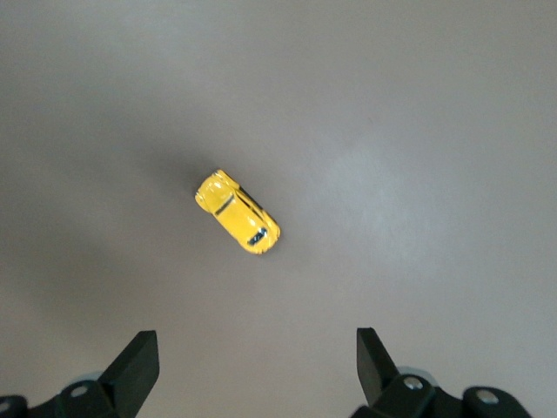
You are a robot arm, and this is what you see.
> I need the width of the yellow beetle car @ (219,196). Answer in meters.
0.043
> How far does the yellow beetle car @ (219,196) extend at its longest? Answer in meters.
0.101
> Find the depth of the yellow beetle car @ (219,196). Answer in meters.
0.352
